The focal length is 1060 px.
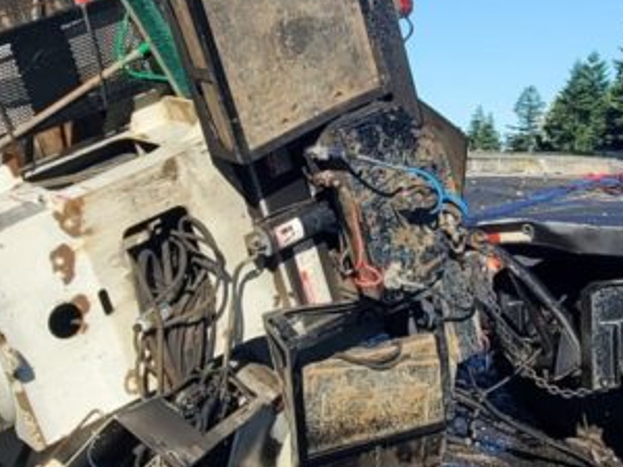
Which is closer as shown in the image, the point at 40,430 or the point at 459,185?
the point at 40,430

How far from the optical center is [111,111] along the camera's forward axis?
4.14 metres

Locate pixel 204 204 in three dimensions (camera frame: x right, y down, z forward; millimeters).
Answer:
(-374, -102, 3780)

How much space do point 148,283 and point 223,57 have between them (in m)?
0.81

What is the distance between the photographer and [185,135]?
3920mm

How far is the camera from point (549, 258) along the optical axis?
4.64 meters

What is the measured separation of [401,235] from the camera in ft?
12.8

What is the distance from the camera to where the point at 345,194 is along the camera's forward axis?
3.81 meters

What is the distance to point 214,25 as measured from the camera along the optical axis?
3.59 meters

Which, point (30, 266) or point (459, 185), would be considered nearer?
point (30, 266)

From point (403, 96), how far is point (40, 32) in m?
1.40

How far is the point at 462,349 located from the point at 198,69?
56.9 inches

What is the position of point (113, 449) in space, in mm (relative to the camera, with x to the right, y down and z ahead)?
(-692, 757, 3779)

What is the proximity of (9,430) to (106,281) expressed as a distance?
64cm

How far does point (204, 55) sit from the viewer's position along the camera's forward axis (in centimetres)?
360

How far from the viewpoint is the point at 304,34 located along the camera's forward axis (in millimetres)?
3804

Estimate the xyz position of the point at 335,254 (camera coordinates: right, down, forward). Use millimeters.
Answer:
(91, 77, 3959)

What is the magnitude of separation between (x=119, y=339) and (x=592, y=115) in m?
56.3

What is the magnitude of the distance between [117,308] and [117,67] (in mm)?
950

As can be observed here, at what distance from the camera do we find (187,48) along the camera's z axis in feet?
12.1
